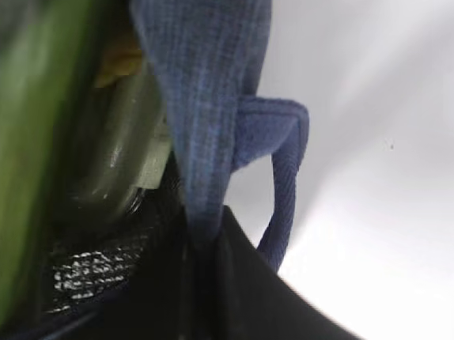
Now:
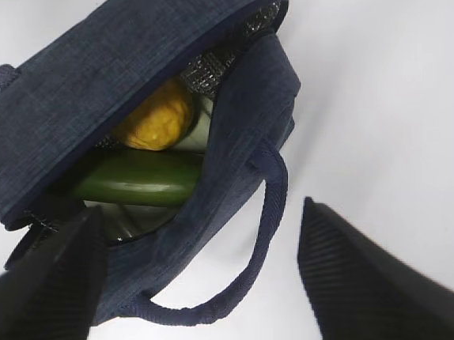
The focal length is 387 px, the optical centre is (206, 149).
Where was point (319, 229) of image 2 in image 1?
on the gripper
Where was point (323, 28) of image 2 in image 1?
out of view
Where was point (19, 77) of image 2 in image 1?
out of view
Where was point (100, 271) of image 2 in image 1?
on the gripper
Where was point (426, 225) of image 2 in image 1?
out of view
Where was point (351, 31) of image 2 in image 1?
out of view
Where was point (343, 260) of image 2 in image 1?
on the gripper
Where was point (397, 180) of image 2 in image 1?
out of view
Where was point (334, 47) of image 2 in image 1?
out of view
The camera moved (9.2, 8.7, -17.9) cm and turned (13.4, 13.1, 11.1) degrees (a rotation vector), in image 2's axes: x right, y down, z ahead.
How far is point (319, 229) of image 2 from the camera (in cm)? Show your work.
In image 1: it moves with the camera, so can't triangulate
Depth ≈ 10.4 cm
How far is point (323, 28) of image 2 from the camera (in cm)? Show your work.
In image 1: out of view, so can't triangulate
Depth ≈ 40.2 cm
